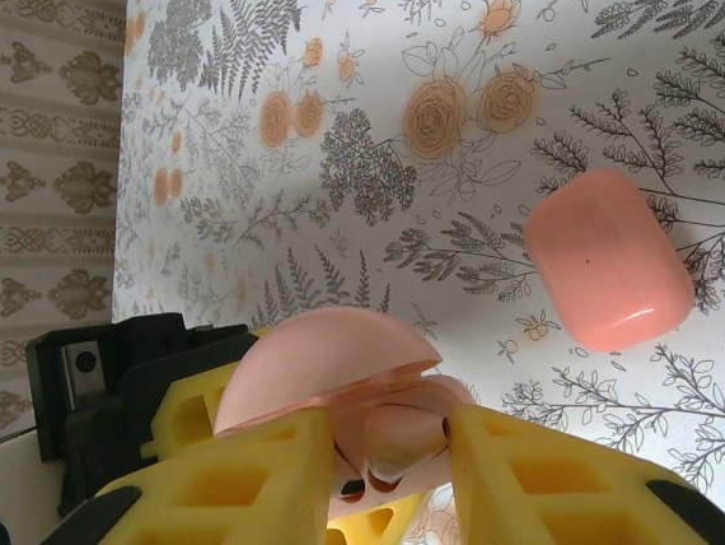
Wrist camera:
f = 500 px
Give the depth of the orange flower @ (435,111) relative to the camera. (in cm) 24
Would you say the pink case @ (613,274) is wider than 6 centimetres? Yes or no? No.
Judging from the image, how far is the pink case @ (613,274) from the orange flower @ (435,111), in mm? 122
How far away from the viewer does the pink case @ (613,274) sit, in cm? 16
